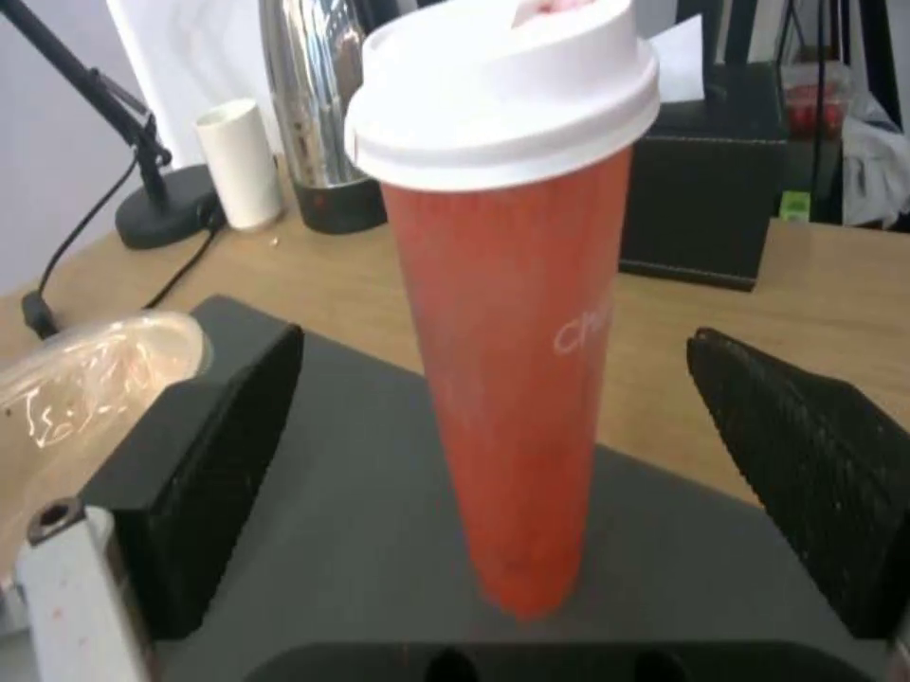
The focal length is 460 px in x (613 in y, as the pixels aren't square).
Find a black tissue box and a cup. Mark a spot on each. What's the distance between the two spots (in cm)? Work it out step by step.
Black tissue box: pixel (709, 162), depth ≈ 32.0 cm
Cup: pixel (231, 129), depth ≈ 48.8 cm
Difference in the image plane ≈ 42.3 cm
Depth difference = 48.8 - 32.0 = 16.8 cm
Distance = √(difference in the image plane² + depth difference²) = √(42.3² + 16.8²) = 45.5 cm
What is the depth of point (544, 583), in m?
0.201
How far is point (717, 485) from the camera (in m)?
0.247
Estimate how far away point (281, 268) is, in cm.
47.9
